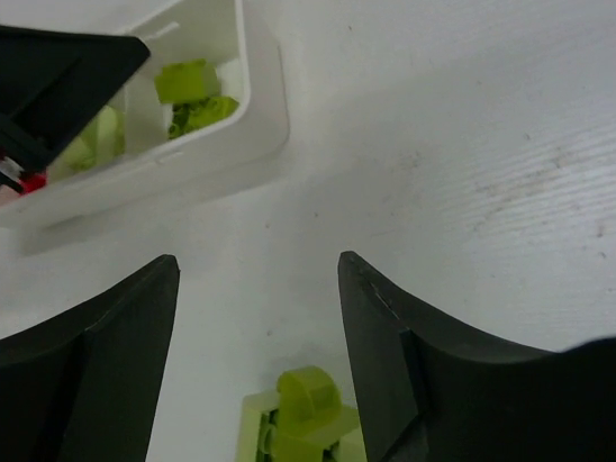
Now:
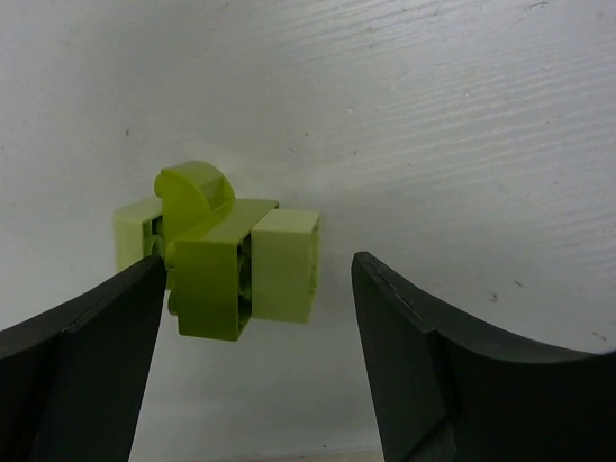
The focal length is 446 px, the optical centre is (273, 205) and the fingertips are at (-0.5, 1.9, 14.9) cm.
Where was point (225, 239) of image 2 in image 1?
[317, 442]
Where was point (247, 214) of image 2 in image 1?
[343, 425]
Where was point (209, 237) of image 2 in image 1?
[307, 438]
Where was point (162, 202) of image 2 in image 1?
[280, 398]
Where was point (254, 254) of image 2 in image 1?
[340, 460]
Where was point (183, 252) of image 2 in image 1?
[285, 446]
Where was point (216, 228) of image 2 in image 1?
[315, 431]
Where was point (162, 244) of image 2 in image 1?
[275, 434]
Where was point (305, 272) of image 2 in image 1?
out of view
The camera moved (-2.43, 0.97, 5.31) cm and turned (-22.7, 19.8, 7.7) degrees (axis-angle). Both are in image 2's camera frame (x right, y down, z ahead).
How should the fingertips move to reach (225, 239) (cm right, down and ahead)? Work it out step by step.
Match in image 1: (317, 442)
Lens distortion: small
With the camera's turn undone = (317, 442) rotated by (22.7, -19.8, -7.7) degrees = (180, 250)
Disparity in x = 180 - 225 = -45 px
Pixels from centre = 180 - 273 = -93 px
Depth = (focal length × move right - pixels from centre × move ahead) / disparity = (446 × (-2.43) - (-93) × 5.31) / (-45) = (-1083.78 - (-493.83)) / (-45) = -589.95 / (-45) = 13.1 cm
Right of the camera = (x - centre x) × depth / focal length = (225 - 273) × 13.1 / 446 = -1.4 cm
Down from the camera = (y - centre y) × depth / focal length = (239 - 205) × 13.1 / 446 = 1.0 cm
Offset = (right, down, depth) - fingertips = (-1.4, 1.0, 13.1) - (-0.5, 1.9, 14.9) = (-0.9, -0.9, -1.8) cm
Between the fingers? no
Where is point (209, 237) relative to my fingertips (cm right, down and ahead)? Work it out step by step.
Match in image 1: (307, 438)
Lens distortion: small
With the camera's turn undone = (307, 438) rotated by (22.7, -19.8, -7.7) degrees = (171, 249)
Disparity in x = 171 - 209 = -38 px
Pixels from centre = 171 - 273 = -102 px
Depth = (focal length × move right - pixels from centre × move ahead) / disparity = (446 × (-2.43) - (-102) × 5.31) / (-38) = (-1083.78 - (-541.62)) / (-38) = -542.16 / (-38) = 14.3 cm
Right of the camera = (x - centre x) × depth / focal length = (209 - 273) × 14.3 / 446 = -2.1 cm
Down from the camera = (y - centre y) × depth / focal length = (237 - 205) × 14.3 / 446 = 1.0 cm
Offset = (right, down, depth) - fingertips = (-2.1, 1.0, 14.3) - (-0.5, 1.9, 14.9) = (-1.6, -0.9, -0.6) cm
Between the fingers? maybe
